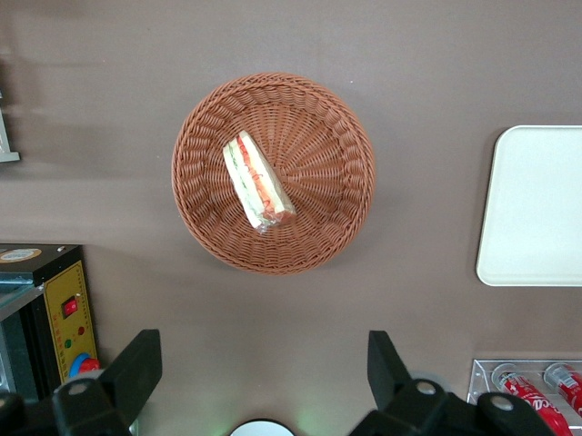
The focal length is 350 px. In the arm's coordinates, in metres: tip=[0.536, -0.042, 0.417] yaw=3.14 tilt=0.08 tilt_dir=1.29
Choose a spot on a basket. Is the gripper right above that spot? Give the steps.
Basket: at (312, 140)
Where the gripper would land: (288, 203)
Error right in the picture ~ 0.035 m
Error up in the picture ~ 0.082 m
Picture right, in the arm's axes = (cos(yaw), sin(yaw)) = (cos(3.14), sin(3.14)) = (-1.000, 0.002)
Picture up, in the arm's axes = (-sin(yaw), cos(yaw)) = (-0.002, -1.000)
Move = error right * picture right + error up * picture up = 0.035 * (-1.000, 0.002) + 0.082 * (-0.002, -1.000) = (-0.035, -0.082) m
New position = tip + move = (0.536, -0.042) + (-0.035, -0.082) = (0.501, -0.124) m
Distance to move = sqrt((-0.035)**2 + (-0.082)**2) = 0.089 m
Lined up (within 0.02 m)? 0.089 >= 0.02, so no
